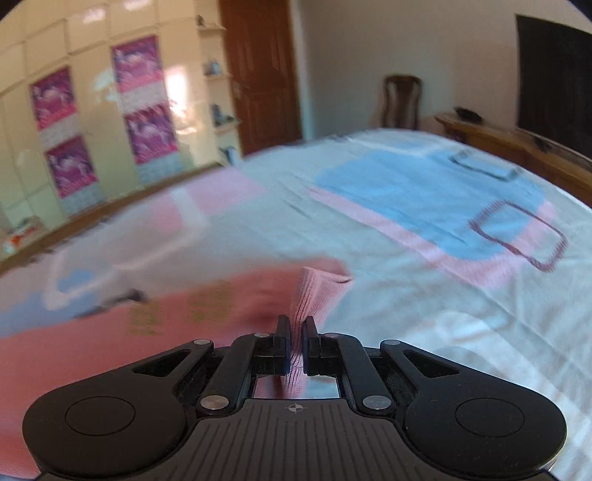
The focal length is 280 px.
What's the spatial distance between the surface at (339, 306) and the surface at (145, 373) in m? Just the number.
0.146
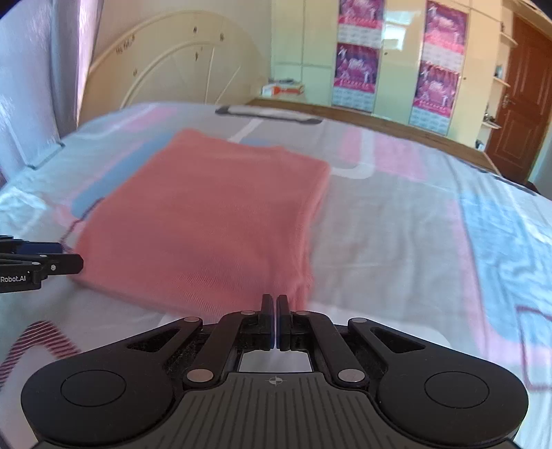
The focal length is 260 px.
What's the spatial distance between the surface at (278, 383) and the surface at (297, 281) in m? Just the number.
0.114
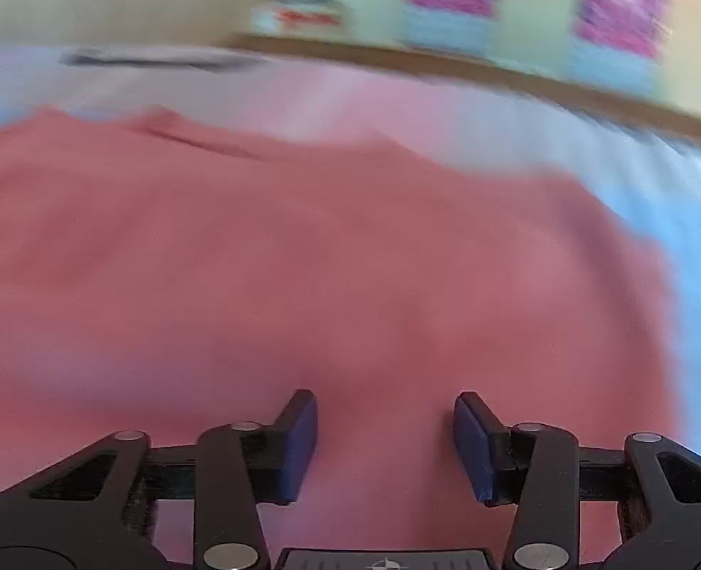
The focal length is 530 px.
What's the spatial distance between the surface at (522, 408) and the surface at (540, 136) in m? Just the number.
0.271
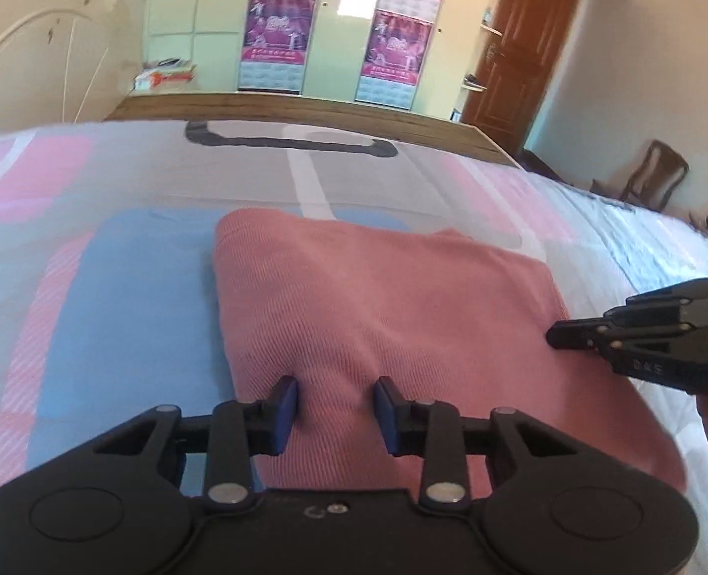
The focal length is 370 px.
What's the spatial distance between the surface at (48, 119) and the surface at (250, 358) in m? Just the number.
1.172
